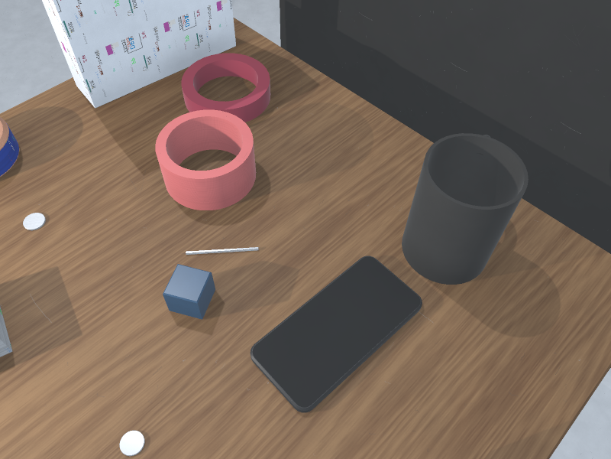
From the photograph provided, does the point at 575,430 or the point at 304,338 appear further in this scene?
the point at 575,430

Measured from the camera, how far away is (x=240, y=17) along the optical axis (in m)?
2.378

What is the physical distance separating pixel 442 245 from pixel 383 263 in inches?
2.80

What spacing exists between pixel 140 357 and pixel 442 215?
0.275m

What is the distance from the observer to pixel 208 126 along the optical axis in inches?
22.32

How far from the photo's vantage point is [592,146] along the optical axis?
2.036ft

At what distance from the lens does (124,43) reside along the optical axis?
59.9 centimetres

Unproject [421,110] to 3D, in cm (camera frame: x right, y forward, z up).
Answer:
(16.9, 78.4, 17.3)

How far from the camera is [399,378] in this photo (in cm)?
44.3

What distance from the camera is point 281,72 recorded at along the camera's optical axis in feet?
2.218

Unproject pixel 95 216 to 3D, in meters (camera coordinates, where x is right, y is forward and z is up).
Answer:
(-0.210, 0.537, 0.013)

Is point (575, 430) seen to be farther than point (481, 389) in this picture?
Yes

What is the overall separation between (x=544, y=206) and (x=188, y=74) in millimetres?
492

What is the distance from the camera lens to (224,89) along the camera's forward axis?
654 mm

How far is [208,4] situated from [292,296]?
375mm

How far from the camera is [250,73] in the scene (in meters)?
0.654

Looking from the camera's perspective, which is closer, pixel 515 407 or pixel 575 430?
pixel 515 407

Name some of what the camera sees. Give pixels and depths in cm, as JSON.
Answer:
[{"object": "mug", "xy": [453, 226], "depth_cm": 43.0}, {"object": "phone", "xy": [334, 333], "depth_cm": 45.7}, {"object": "coin", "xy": [132, 443], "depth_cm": 40.7}]
